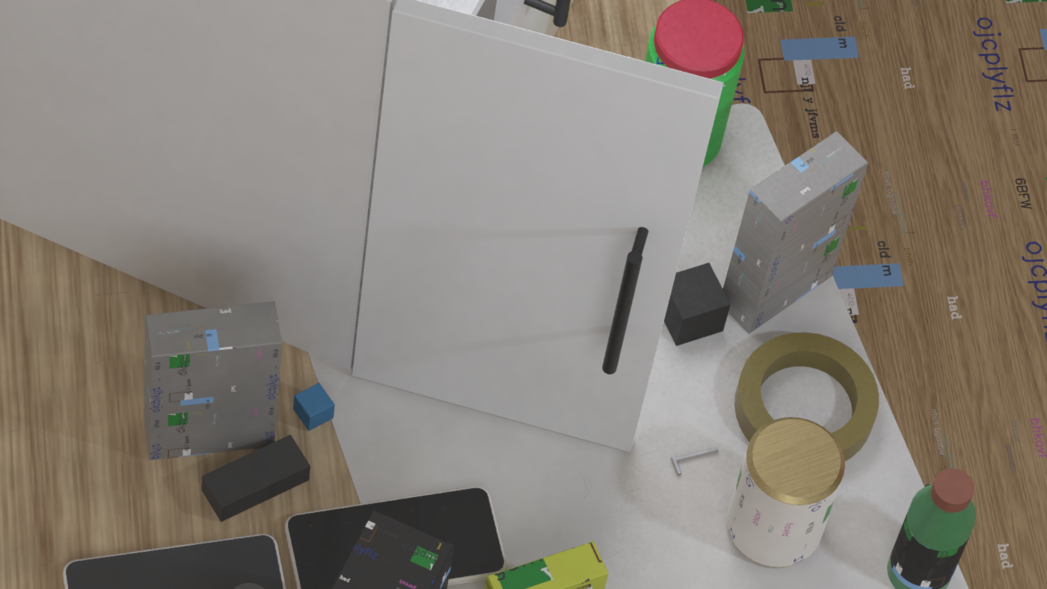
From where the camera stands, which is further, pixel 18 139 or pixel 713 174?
pixel 713 174

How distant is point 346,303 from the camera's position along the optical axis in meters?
2.729

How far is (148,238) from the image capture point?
9.106ft

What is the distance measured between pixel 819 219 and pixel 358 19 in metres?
0.501

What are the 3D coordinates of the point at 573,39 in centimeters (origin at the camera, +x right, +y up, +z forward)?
(4.2, 21.1, 299.3)

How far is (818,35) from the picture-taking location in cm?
418.6

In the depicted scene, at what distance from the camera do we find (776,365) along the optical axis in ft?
9.295

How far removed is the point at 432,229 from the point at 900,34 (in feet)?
5.561

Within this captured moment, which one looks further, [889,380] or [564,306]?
[889,380]

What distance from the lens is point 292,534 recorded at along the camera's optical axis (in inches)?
107.09

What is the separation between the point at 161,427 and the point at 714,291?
0.449m

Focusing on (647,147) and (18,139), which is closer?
(647,147)

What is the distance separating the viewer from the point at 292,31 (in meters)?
2.468

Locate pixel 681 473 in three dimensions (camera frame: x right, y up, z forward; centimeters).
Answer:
(12.2, -13.8, 278.5)

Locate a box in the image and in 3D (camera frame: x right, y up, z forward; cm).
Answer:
(211, 380), at (-23.0, -6.3, 266.2)

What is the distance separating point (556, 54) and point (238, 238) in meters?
0.425

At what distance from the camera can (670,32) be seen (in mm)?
2823

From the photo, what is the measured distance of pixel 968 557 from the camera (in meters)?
3.848
